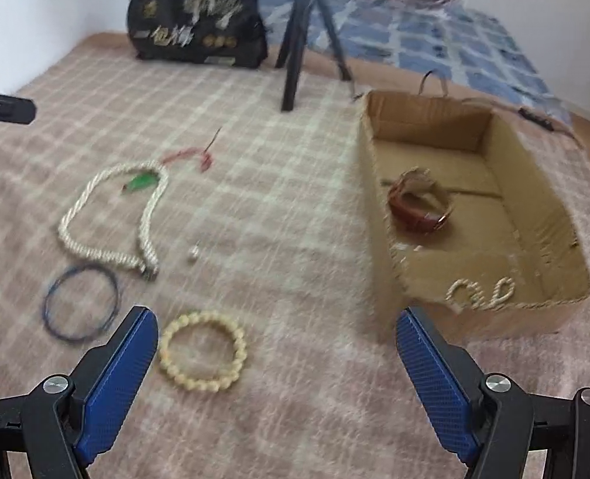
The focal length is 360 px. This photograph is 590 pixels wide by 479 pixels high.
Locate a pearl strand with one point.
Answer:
(480, 291)

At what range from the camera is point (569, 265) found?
234 millimetres

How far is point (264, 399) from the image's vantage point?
0.21 m

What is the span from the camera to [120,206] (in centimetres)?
30.8

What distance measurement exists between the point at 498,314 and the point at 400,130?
25.6 cm

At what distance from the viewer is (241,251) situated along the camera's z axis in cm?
28.4

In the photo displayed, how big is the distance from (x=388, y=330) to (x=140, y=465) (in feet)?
0.59

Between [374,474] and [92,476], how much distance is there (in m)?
0.17

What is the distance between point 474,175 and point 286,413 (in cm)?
31.1

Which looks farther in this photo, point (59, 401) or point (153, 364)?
point (153, 364)

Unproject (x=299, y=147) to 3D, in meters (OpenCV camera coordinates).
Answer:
(0.006, -0.099, 0.379)

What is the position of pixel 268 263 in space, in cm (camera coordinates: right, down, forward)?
(-2.1, 1.9, 27.9)

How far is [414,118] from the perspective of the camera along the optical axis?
0.38m

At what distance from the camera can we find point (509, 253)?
0.29m

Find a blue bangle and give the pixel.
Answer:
(81,302)

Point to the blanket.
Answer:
(314, 410)

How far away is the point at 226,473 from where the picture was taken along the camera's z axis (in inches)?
7.06

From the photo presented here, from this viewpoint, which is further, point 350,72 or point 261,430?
point 350,72

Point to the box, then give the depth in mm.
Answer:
(546, 199), 274 mm

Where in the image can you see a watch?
[418, 209]

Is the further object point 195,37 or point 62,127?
point 195,37

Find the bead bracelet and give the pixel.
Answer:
[202,351]

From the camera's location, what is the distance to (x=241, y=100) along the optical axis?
440 mm
